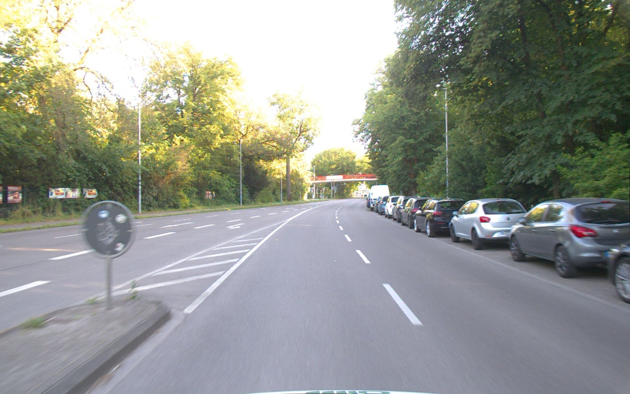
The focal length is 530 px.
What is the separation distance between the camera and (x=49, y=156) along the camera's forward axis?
99.9 ft

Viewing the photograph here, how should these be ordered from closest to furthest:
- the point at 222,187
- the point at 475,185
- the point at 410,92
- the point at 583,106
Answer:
the point at 583,106 → the point at 410,92 → the point at 475,185 → the point at 222,187

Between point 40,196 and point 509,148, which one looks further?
point 40,196

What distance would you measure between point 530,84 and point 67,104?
2385cm

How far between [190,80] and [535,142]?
45.1 m

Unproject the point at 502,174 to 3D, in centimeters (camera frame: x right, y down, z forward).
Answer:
(907, -91, 2639)

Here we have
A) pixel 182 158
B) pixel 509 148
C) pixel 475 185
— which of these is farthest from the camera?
pixel 182 158

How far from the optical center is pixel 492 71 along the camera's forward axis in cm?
2167

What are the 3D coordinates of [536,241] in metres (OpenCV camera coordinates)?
(4.82, 1.01, 11.82)

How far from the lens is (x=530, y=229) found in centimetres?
1219

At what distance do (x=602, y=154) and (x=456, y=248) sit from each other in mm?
6571

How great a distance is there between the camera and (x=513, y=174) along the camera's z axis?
81.1 feet

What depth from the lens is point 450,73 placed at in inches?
889

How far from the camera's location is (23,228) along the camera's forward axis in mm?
25209

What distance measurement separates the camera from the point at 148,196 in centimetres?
4350

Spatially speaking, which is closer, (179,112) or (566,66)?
(566,66)

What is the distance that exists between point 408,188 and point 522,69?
39113mm

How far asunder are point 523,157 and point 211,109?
135 feet

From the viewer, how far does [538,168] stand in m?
21.4

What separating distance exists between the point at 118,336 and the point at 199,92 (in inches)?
2224

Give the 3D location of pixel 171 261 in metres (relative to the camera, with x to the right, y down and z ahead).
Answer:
(-3.59, 1.55, 12.83)

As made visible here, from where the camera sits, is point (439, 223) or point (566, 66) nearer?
point (439, 223)

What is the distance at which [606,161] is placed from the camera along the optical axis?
727 inches
